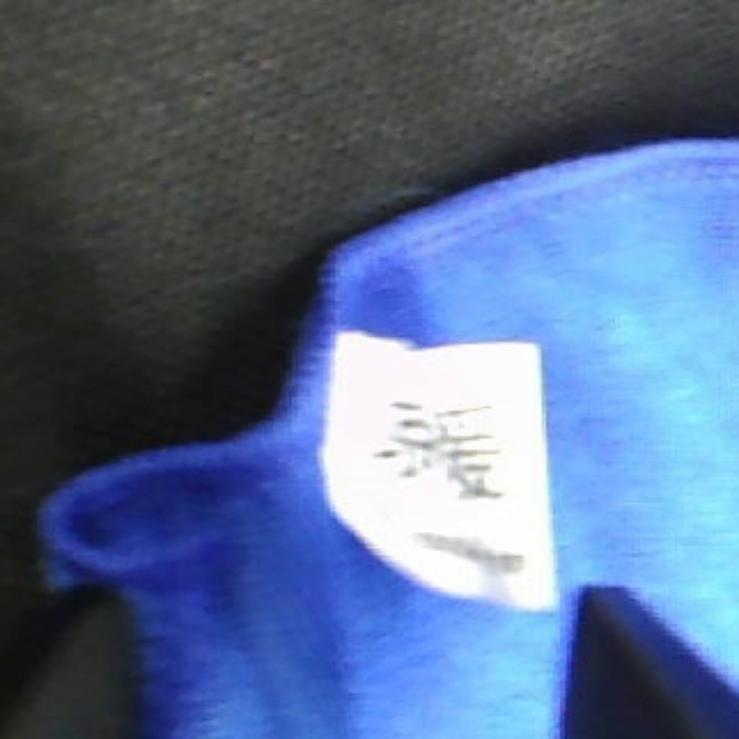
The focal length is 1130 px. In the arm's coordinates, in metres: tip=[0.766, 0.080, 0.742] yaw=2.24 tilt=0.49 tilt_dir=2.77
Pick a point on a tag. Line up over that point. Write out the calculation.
Tag: at (446, 469)
Where the gripper would land: (343, 669)
Gap right in the picture ≈ 0.013 m
Gap up in the picture ≈ 0.021 m
Picture right, in the arm's axes = (cos(yaw), sin(yaw)) = (cos(2.24), sin(2.24)) = (-0.620, 0.784)
Picture up, in the arm's axes = (-sin(yaw), cos(yaw)) = (-0.784, -0.620)
Move = gap right × picture right + gap up × picture up = 0.013 × (-0.620, 0.784) + 0.021 × (-0.784, -0.620) = (-0.025, -0.003) m
New position = tip + move = (0.766, 0.080) + (-0.025, -0.003) = (0.741, 0.077) m
Distance to move = √((-0.025)² + (-0.003)²) = 0.025 m
Lined up already (within 0.02 m)? 0.025 ≥ 0.02, so no
